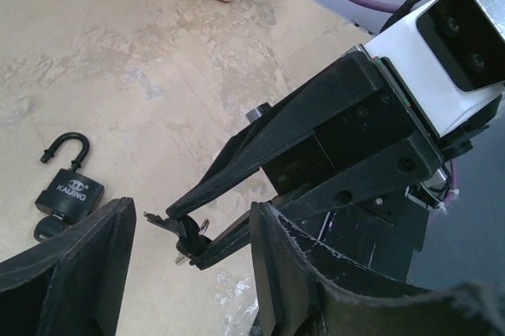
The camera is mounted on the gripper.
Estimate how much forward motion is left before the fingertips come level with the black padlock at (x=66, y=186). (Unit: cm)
That'd be 14.5 centimetres.
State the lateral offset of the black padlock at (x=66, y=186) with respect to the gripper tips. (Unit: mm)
143 millimetres left, roughly.
